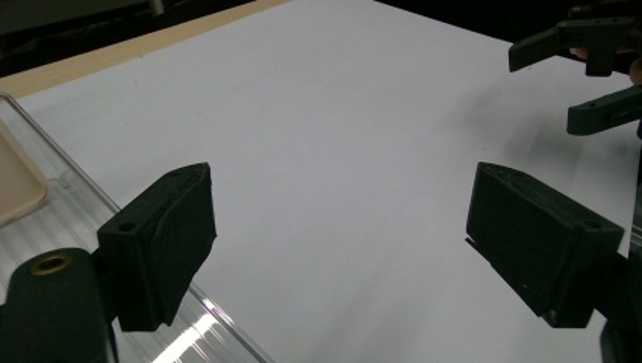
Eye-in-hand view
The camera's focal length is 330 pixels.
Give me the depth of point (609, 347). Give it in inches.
2.5 in
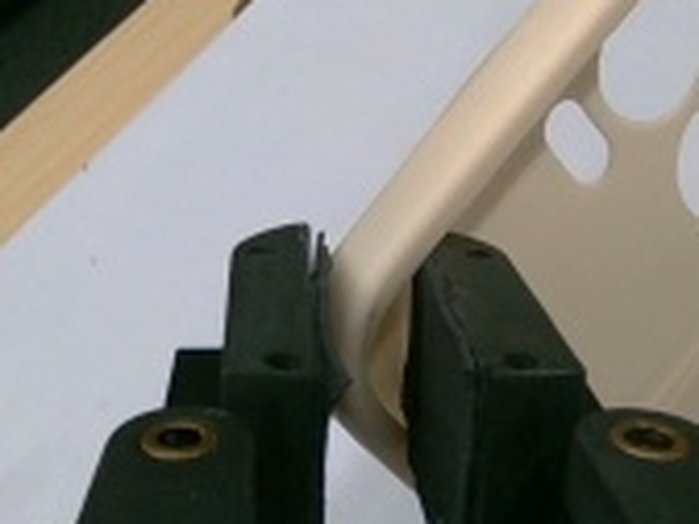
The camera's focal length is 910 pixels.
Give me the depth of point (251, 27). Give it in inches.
17.8 in
